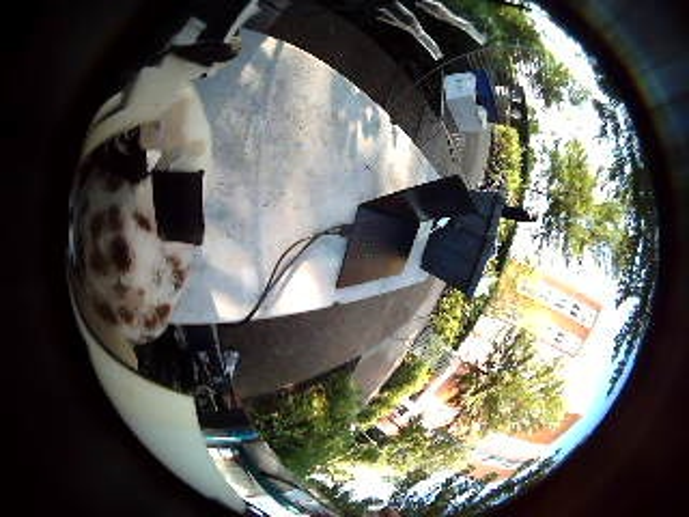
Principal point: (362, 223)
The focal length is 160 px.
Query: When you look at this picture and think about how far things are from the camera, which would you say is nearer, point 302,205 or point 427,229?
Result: Closer: point 302,205
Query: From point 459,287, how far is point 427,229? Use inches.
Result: Straight line: 12.0 inches.
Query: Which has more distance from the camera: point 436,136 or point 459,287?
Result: Point 436,136, it's more distant.
